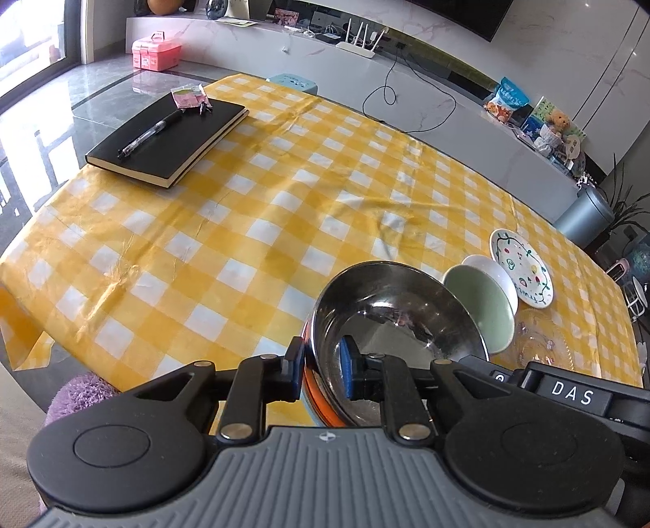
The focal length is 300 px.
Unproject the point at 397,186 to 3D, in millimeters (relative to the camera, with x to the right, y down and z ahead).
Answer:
(109, -130, 443)

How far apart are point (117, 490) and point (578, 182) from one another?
2.162 metres

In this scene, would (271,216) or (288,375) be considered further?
(271,216)

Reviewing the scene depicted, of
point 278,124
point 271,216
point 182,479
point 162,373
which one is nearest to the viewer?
point 182,479

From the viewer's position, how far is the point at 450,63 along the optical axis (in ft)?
4.446

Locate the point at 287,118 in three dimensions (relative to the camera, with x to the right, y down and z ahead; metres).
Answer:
(-0.067, -0.263, 0.472)

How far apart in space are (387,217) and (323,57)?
1410 mm

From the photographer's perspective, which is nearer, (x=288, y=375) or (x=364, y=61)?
(x=288, y=375)

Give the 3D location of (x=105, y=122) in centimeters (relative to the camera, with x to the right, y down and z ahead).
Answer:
(-100.8, -67.7, 98.3)

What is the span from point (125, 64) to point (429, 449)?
2368mm

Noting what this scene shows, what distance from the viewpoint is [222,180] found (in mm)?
347

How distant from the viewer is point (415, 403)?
0.071 metres

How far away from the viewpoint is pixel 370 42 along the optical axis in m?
1.328

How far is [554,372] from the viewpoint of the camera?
0.102m

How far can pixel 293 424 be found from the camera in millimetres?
225

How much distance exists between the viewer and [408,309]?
0.200 m

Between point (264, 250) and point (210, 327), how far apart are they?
9.8cm

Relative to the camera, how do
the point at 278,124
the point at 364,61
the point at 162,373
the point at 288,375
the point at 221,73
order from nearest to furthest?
the point at 288,375
the point at 162,373
the point at 278,124
the point at 364,61
the point at 221,73

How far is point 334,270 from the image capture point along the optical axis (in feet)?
1.040

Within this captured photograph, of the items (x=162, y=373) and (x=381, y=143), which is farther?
(x=381, y=143)

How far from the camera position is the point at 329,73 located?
54.27 inches

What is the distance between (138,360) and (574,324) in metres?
0.634

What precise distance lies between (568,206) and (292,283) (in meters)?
1.964
